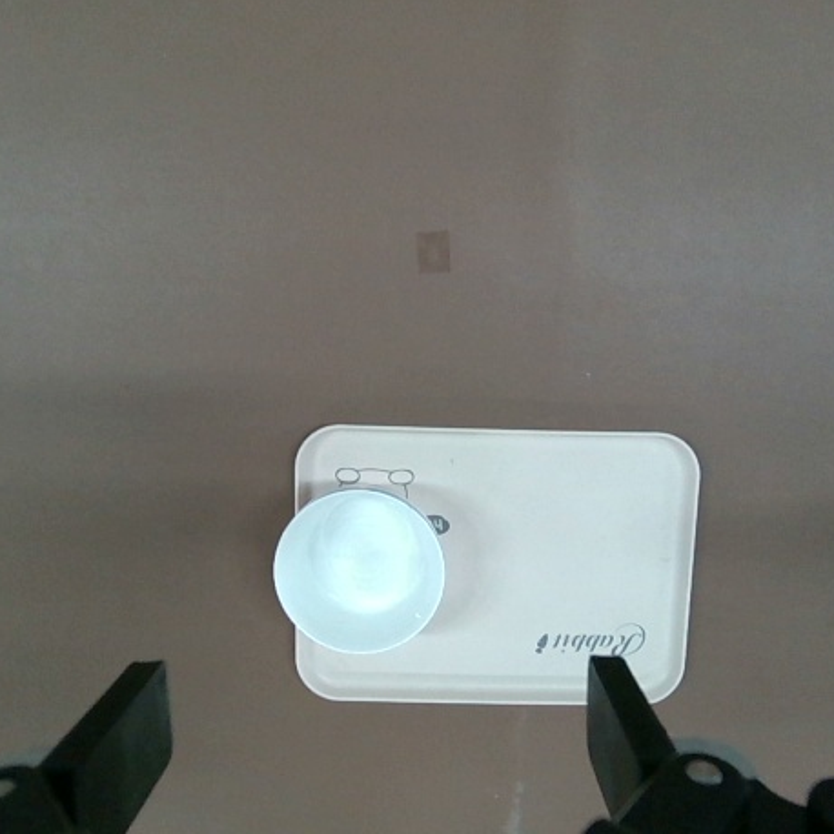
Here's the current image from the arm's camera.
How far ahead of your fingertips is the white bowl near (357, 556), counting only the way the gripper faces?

Close to 36.0 cm.

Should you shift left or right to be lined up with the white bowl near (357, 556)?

I'd say left.

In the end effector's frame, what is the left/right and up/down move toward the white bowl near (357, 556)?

You'd move 4.2 cm left and 8.3 cm down.

